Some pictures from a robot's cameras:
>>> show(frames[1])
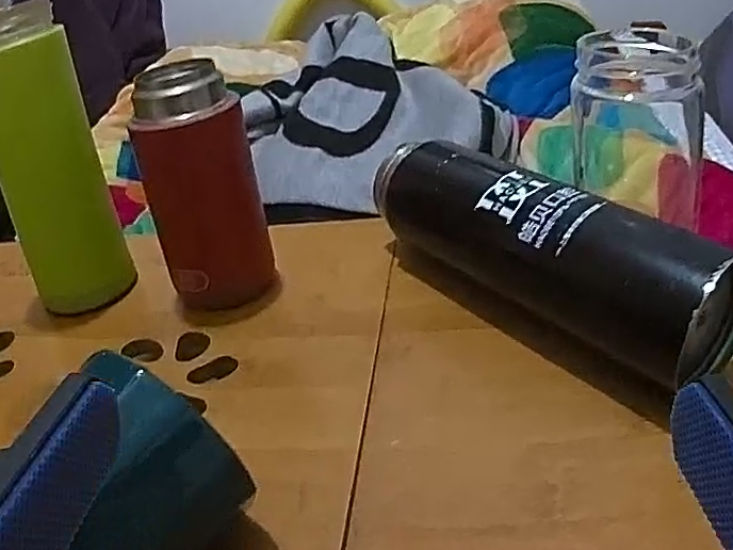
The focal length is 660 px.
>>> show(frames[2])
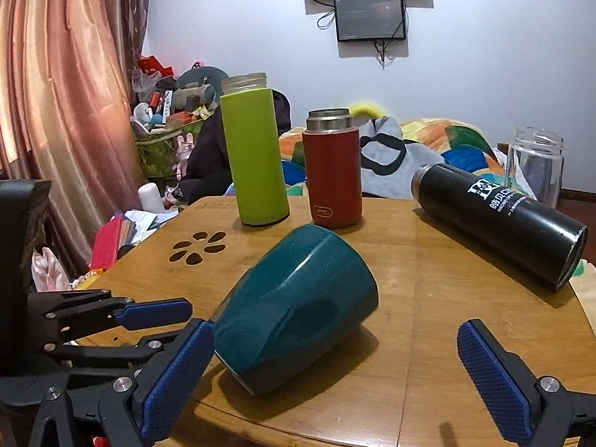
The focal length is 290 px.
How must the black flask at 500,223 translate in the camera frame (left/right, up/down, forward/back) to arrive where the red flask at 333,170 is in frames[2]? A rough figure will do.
Left 15cm, up 6cm, forward 6cm
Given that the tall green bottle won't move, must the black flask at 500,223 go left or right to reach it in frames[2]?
Left
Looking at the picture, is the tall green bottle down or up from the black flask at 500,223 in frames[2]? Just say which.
Up
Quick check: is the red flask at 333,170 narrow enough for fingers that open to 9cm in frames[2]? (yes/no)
Yes
